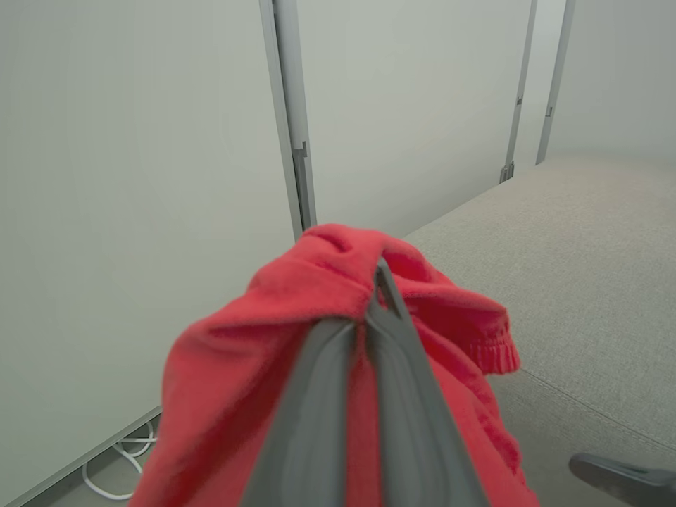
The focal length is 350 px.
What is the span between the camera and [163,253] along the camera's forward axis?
2.023 feet

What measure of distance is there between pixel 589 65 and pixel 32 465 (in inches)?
69.46

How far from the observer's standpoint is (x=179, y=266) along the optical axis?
2.117 ft

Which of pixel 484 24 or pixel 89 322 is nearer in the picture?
pixel 89 322

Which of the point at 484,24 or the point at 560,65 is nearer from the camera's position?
the point at 484,24

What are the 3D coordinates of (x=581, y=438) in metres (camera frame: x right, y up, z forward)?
(0.254, -0.195, 0.336)

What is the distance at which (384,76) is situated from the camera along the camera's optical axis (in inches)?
31.96

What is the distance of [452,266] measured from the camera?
0.536 metres

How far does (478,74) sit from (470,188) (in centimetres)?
41.0

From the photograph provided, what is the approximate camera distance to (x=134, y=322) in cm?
62.0

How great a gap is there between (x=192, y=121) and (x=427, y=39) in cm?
64.8

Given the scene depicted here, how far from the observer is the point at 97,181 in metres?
0.517

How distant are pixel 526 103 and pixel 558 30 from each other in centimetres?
26.7

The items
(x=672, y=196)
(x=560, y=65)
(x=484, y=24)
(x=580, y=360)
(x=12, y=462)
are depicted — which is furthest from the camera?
(x=560, y=65)

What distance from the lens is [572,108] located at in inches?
46.47

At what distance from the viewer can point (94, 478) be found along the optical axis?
668mm

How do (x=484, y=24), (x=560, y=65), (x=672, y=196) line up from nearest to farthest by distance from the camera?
(x=672, y=196) → (x=484, y=24) → (x=560, y=65)

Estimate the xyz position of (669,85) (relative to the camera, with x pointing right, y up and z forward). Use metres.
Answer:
(1.016, 0.517, 0.915)

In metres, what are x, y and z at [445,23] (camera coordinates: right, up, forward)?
(0.291, 0.625, 0.881)

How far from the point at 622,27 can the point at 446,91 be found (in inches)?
24.60

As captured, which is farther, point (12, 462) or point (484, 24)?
point (484, 24)

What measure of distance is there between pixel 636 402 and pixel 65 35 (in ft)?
2.577

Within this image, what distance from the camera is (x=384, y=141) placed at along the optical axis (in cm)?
89.5
